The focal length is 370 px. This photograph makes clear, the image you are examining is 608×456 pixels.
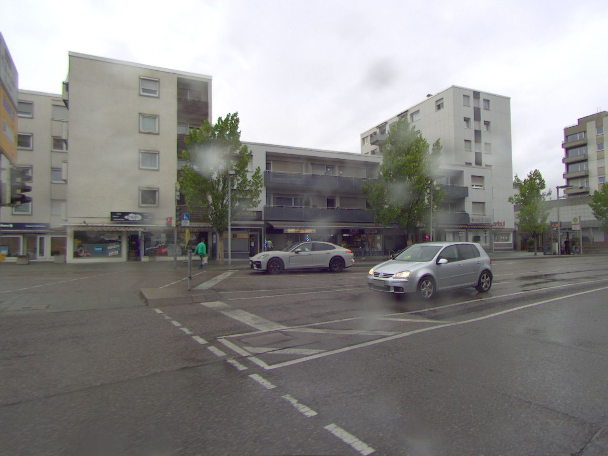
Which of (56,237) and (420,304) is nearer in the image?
(420,304)

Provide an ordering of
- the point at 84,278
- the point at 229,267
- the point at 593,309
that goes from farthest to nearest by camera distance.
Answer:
1. the point at 229,267
2. the point at 84,278
3. the point at 593,309

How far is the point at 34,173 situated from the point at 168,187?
45.7 ft

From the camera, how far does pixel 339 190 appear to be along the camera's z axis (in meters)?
34.6

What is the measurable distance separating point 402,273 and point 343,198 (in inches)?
1006

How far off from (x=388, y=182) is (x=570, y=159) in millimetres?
66452

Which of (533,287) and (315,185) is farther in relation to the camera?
(315,185)

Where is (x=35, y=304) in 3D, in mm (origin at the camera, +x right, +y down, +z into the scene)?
(-6036, 1655, 8448)

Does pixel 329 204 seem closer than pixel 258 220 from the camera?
No

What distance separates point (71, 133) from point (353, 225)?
22.3 meters

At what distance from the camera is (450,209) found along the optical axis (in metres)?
41.0

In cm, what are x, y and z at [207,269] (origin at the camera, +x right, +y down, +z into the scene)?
(-455, 192, 1774)

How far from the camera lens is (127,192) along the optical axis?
28063mm

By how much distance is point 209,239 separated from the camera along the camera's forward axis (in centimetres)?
3032

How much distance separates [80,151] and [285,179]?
1510cm

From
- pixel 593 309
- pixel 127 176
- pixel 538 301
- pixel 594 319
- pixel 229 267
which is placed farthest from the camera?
pixel 127 176

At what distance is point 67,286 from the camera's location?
38.5 ft

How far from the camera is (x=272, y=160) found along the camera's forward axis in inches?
1275

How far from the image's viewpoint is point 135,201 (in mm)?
28227

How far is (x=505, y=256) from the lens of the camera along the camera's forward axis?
89.3ft

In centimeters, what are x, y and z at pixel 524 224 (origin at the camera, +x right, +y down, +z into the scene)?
(2137, -36, 3597)

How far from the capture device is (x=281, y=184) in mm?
31647

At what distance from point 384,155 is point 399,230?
10245 mm
